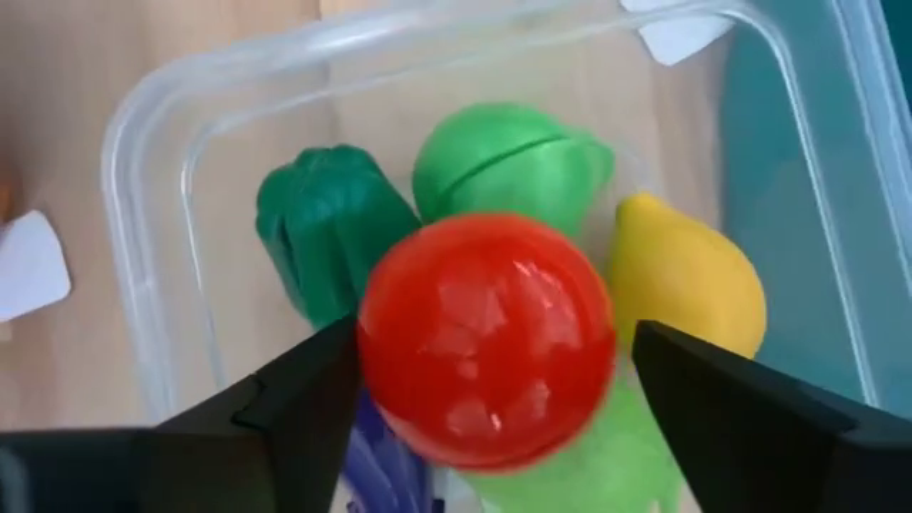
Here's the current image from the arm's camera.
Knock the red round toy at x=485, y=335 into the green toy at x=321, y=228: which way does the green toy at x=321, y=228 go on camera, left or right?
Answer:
left
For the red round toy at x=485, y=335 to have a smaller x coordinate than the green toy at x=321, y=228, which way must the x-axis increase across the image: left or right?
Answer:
left
